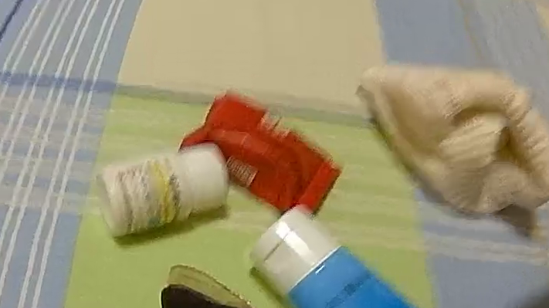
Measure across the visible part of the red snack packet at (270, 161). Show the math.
Real size ≈ 6.4 cm
Opposite edges: (205, 117), (326, 198)
Size in the image = √((326 − 205)² + (198 − 117)²) = 146 px
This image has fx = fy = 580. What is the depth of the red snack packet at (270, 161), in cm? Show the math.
Distance from the camera = focal length × real size / size in the image = 580 × 6.4 / 146 = 25.4 cm
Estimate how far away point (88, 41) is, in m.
0.301
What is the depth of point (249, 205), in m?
0.249
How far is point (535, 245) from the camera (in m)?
0.254
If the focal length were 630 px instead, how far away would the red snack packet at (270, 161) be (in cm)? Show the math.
Distance from the camera = focal length × real size / size in the image = 630 × 6.4 / 146 = 27.6 cm
